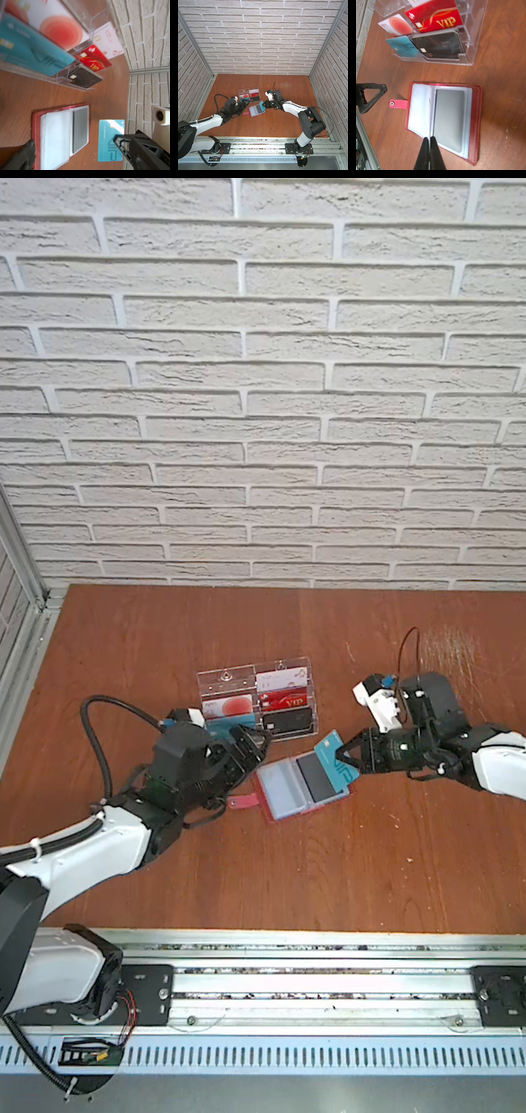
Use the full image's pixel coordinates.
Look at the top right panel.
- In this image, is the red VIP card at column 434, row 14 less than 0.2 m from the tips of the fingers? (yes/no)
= Yes.
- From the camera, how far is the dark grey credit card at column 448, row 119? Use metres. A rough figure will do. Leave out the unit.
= 0.17
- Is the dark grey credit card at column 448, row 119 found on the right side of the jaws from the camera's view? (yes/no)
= Yes.
